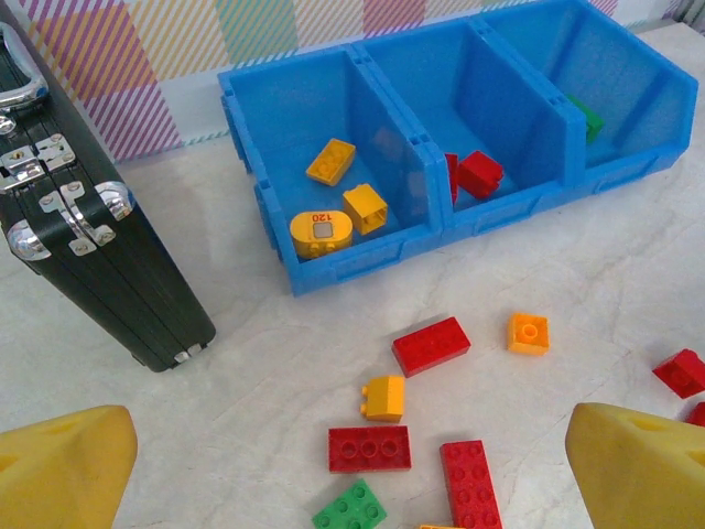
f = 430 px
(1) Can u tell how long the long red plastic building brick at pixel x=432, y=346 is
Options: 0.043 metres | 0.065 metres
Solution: 0.065 metres
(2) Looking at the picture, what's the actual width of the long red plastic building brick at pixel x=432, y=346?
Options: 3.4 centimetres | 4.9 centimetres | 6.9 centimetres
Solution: 3.4 centimetres
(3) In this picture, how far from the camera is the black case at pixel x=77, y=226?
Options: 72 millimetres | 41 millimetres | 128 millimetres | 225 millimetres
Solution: 225 millimetres
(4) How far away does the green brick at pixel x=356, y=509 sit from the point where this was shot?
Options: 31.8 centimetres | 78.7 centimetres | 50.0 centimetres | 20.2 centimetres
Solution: 31.8 centimetres
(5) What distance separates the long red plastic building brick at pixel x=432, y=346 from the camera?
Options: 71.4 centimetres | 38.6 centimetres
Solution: 38.6 centimetres
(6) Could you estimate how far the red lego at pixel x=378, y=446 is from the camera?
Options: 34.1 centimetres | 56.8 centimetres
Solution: 34.1 centimetres
